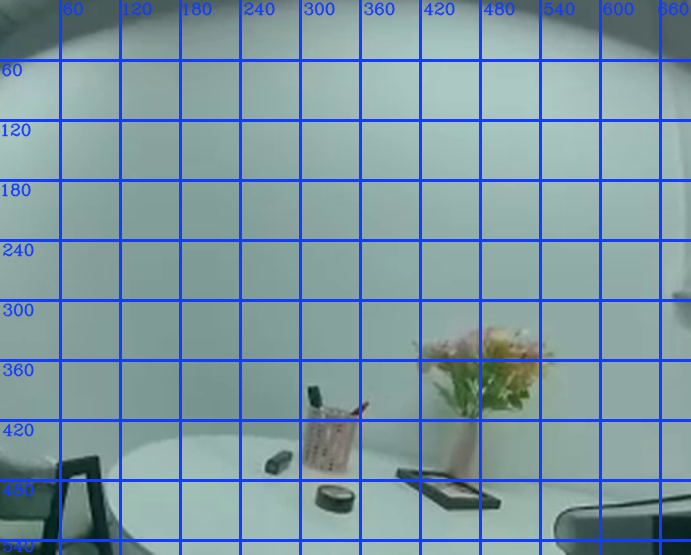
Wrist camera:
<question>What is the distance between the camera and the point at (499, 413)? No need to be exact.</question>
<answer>about 78 centimetres</answer>
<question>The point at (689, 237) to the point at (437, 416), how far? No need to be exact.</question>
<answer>about 91 centimetres</answer>
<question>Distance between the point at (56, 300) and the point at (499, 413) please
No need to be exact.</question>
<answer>about 146 centimetres</answer>
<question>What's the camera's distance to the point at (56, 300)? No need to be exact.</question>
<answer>about 114 centimetres</answer>
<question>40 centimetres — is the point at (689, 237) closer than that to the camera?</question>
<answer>no</answer>
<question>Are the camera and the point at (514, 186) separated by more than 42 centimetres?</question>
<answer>yes</answer>
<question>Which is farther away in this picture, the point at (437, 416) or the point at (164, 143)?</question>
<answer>the point at (164, 143)</answer>
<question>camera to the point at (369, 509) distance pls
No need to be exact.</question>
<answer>about 40 centimetres</answer>
